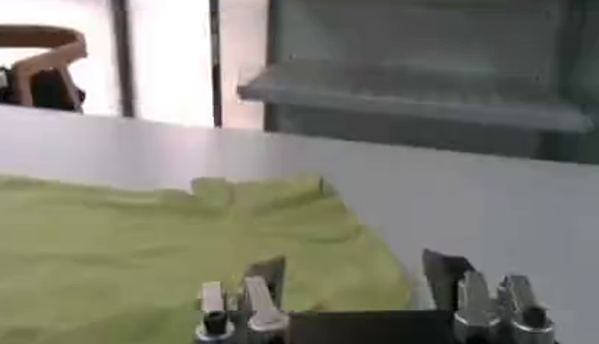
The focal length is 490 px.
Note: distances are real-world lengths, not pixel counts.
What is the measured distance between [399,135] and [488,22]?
1.465 feet

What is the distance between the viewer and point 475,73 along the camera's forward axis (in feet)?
4.888

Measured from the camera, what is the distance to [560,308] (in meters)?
0.357

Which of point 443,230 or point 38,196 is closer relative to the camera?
point 443,230

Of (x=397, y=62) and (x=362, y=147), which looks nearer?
(x=362, y=147)

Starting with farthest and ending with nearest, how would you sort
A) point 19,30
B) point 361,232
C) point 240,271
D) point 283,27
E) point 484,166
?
point 19,30 → point 283,27 → point 484,166 → point 361,232 → point 240,271

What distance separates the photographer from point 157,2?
1.914 m

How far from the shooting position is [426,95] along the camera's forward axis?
1.245m

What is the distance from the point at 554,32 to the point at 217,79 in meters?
1.007

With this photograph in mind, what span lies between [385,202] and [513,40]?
115.0 centimetres

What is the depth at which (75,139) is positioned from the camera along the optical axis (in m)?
0.692

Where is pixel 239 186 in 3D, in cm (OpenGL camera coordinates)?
(-6.4, -1.6, -53.6)

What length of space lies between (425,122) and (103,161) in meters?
1.141

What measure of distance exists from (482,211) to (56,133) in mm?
579

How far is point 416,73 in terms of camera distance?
1465 millimetres

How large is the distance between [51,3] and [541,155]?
1968 mm

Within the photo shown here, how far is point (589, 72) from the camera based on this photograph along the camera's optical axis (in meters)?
1.364

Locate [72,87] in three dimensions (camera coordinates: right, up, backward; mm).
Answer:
(-803, 303, -1805)

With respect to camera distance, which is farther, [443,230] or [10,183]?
[10,183]

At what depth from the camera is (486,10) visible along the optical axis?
141.6 cm

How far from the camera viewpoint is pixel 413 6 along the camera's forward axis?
1462 mm

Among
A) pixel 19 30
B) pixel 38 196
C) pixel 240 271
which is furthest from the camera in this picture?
pixel 19 30

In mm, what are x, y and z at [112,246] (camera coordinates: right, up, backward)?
(-159, -64, -433)
